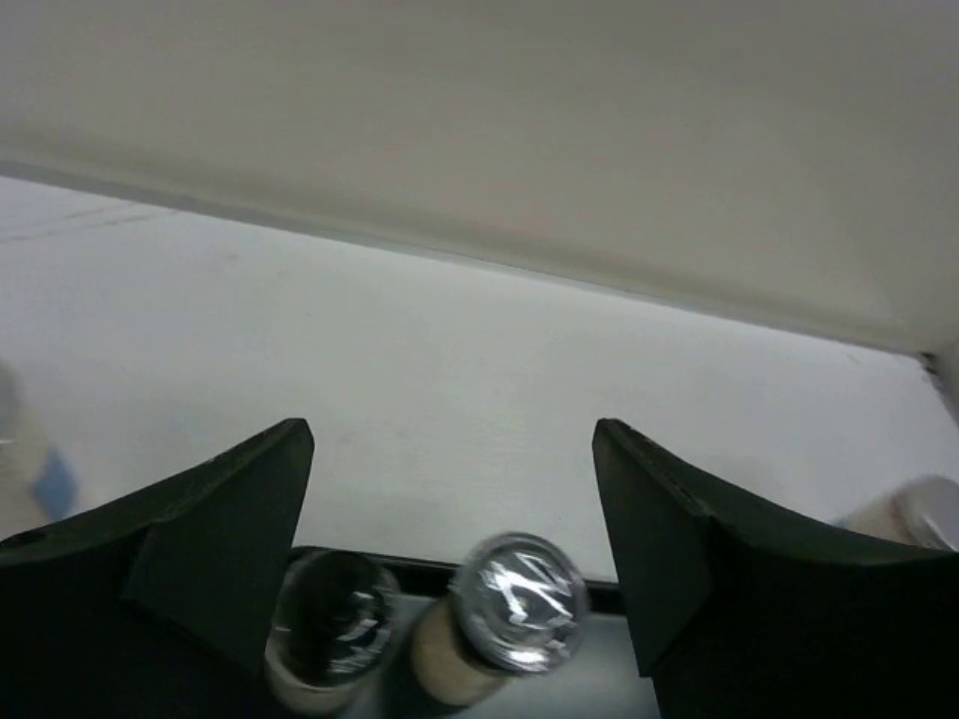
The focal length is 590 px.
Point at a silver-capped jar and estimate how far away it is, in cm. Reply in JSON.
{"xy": [507, 622], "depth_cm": 25.9}
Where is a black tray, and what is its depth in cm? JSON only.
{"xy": [601, 685], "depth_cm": 38.3}
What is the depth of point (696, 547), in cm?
8.5
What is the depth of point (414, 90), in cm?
46.9
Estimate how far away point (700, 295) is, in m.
0.66
